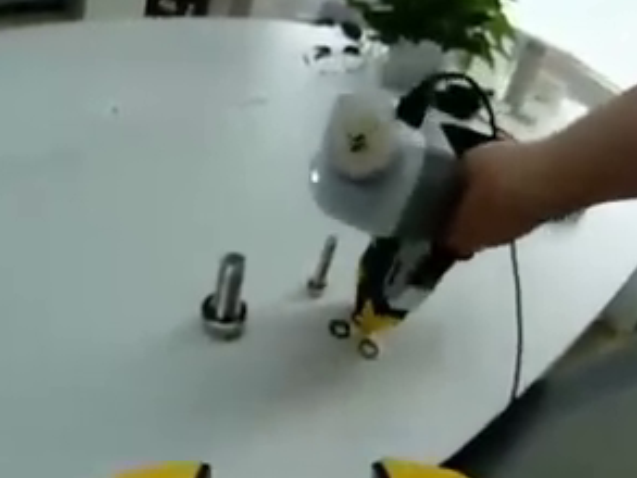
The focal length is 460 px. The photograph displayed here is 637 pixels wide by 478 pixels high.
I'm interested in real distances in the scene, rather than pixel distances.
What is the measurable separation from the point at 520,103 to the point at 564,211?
1.116 meters

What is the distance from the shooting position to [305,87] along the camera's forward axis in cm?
85.0

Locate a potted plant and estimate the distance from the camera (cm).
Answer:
[429, 9], 90.6 cm

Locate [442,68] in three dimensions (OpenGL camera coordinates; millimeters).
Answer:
(305, 414, -1043)

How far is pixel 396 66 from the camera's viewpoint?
1052 mm

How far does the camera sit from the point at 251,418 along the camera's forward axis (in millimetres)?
293

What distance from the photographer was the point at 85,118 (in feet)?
1.854

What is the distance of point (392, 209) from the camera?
0.837 feet

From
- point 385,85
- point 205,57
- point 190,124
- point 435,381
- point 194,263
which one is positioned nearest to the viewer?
point 435,381

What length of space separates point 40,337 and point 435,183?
0.955 feet

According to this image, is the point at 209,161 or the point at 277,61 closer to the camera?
the point at 209,161

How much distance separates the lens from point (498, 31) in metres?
0.944

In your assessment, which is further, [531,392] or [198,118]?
[198,118]

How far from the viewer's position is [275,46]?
1061 millimetres

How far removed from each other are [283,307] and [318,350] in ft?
0.167

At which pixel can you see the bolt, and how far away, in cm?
(325, 261), 39.9 cm

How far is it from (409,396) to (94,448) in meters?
0.234

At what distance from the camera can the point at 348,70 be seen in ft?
3.388

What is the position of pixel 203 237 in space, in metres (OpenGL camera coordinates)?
(-0.109, 0.001, -0.428)

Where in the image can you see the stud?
(225,292)
